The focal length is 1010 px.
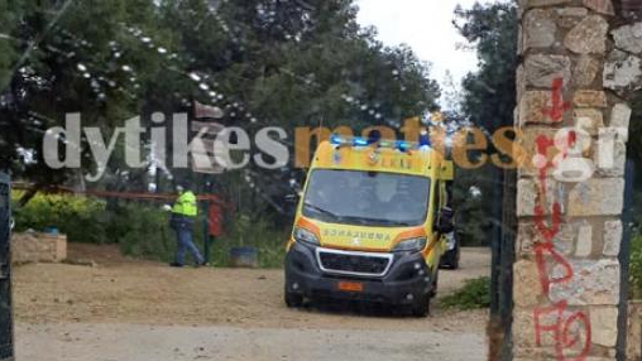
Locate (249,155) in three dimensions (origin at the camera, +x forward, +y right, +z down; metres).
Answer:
(32.61, -2.30, -0.79)

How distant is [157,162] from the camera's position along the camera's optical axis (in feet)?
101

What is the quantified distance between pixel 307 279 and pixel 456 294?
139 inches

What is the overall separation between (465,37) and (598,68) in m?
20.9

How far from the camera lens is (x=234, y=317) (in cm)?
1439

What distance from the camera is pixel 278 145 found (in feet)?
105

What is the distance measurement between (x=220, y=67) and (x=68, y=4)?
45.8 ft

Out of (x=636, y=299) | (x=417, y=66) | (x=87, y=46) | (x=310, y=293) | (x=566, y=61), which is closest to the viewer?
(x=566, y=61)

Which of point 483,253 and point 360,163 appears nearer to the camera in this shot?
point 360,163

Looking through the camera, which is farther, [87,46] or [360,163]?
[87,46]

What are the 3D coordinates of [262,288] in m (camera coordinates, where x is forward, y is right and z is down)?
(18.55, -1.07, 1.97)

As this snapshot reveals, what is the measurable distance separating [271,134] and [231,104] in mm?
2082

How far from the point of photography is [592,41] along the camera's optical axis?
23.4 ft

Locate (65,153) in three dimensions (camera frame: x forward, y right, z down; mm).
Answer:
(23812, -6012, -639)

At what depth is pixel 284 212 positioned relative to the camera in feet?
106

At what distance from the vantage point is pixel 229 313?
14818 millimetres

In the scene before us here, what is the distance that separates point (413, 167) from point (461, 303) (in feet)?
9.03

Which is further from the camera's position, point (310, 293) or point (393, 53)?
point (393, 53)

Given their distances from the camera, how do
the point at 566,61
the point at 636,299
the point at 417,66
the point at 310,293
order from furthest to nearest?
the point at 417,66, the point at 310,293, the point at 636,299, the point at 566,61

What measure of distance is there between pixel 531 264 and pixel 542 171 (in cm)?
67

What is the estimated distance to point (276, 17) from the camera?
1395 inches

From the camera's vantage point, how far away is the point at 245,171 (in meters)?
31.8

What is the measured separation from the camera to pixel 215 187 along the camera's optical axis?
31187 mm
